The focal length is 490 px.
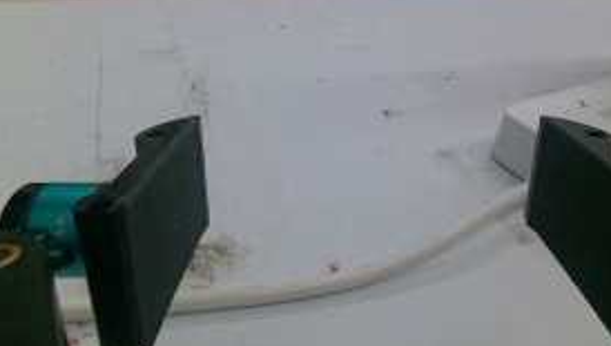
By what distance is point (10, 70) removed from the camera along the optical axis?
324 mm

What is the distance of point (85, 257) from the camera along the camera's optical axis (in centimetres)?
7.2

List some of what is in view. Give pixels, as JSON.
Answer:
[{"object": "thin white power cord", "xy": [377, 266]}]

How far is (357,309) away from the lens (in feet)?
0.618

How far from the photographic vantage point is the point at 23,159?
25.0 cm

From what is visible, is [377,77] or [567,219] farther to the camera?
[377,77]

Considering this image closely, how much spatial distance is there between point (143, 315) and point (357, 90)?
0.270m

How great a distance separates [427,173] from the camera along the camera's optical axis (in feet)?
0.848

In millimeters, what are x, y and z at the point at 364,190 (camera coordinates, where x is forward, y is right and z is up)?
(244, 30, -9)

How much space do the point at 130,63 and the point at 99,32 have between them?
67 millimetres

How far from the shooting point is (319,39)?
39.4cm

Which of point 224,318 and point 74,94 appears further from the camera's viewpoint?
point 74,94

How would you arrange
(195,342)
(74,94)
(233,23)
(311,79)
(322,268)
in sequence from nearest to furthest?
(195,342)
(322,268)
(74,94)
(311,79)
(233,23)

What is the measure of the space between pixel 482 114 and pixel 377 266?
162 millimetres

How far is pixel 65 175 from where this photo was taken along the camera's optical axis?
0.795 ft

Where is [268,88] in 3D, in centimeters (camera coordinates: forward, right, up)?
(32.2, -2.4, 5.7)

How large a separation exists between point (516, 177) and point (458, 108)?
7.4 cm

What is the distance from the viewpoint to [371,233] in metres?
0.221
